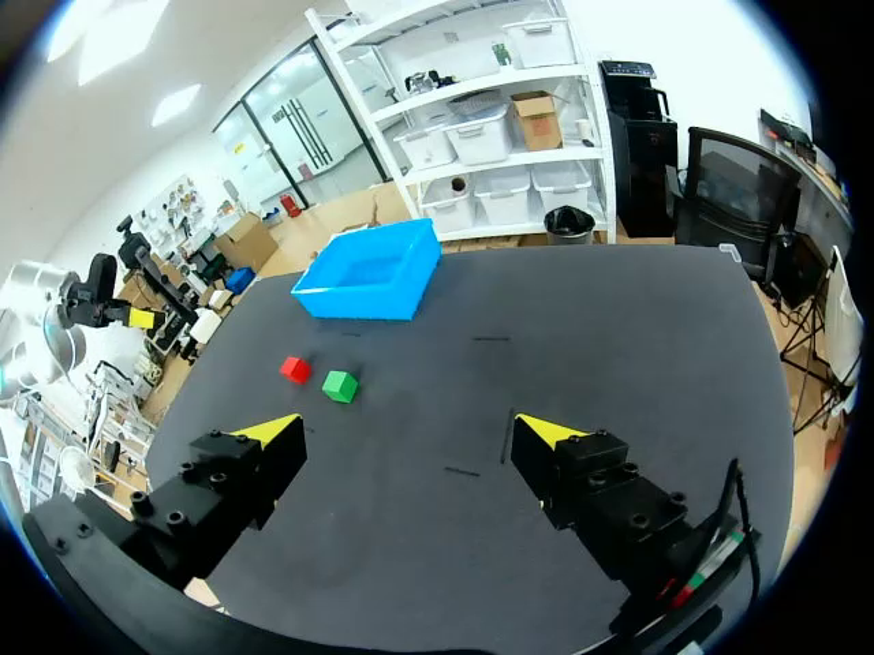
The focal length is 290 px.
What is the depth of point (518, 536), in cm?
18.3
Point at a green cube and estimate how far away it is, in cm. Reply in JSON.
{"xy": [342, 388], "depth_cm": 34.5}
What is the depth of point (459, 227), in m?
1.60
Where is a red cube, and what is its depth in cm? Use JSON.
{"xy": [295, 369], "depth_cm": 40.4}
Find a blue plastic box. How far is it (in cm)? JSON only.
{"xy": [372, 273], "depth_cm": 54.3}
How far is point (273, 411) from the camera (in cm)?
39.6
